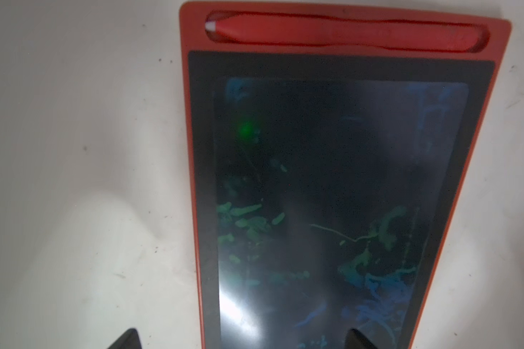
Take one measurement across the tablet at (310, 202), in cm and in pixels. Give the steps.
True span ≈ 12.8 cm
Endpoints: (193, 209), (456, 195)
Span in the image = √((456 − 193)² + (209 − 195)²) = 263 px
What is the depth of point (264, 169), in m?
0.105
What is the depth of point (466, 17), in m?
0.096
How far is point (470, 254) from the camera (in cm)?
14.3
